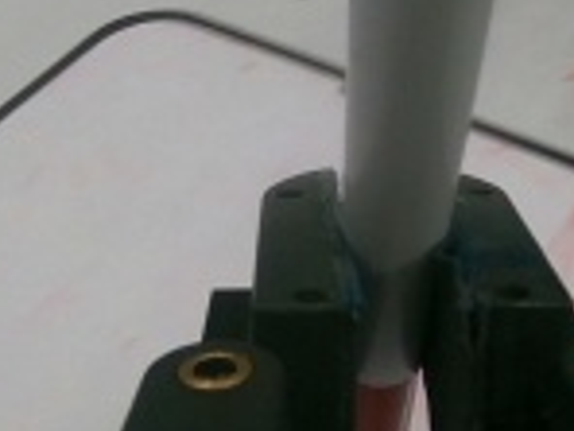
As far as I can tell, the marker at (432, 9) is 72 mm from the camera.
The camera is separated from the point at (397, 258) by 92 mm.
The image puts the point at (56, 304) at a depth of 162 mm.
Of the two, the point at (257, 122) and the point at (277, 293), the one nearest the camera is the point at (277, 293).
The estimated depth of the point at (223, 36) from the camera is 217 mm.
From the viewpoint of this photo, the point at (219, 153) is 188 mm away.
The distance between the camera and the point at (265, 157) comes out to 186 mm.
